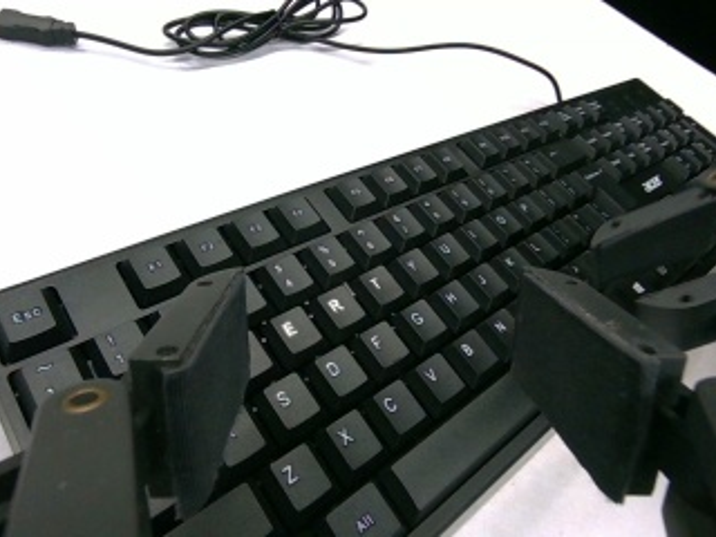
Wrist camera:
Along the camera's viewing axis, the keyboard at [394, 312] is 177 mm out.
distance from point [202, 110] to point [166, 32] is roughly 54 mm
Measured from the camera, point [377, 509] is 134 mm away.
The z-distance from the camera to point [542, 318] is 92 mm.
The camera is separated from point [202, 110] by 239 mm.
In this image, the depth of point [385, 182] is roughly 209 mm.
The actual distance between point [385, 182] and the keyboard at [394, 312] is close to 62 mm.
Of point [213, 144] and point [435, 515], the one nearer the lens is point [435, 515].
